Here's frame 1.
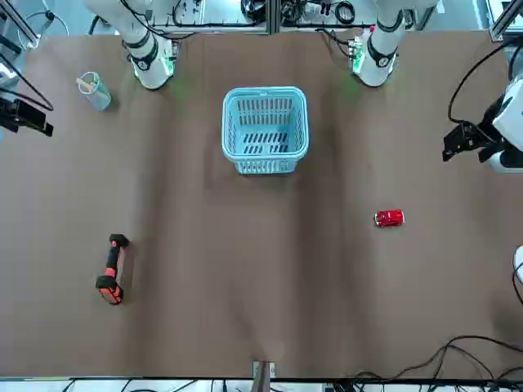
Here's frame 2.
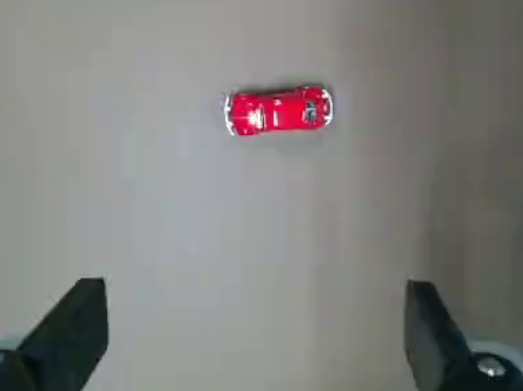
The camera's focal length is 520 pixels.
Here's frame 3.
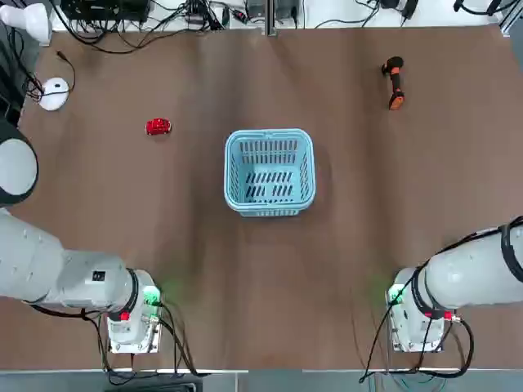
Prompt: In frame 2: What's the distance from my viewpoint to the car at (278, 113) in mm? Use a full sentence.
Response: From where the picture was taken, the car at (278, 113) is about 554 mm away.

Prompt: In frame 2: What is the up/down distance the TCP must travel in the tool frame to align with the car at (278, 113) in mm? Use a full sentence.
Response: The vertical component of the car at (278, 113)'s offset from the gripper axis, in the wrist image, is 8 mm up.

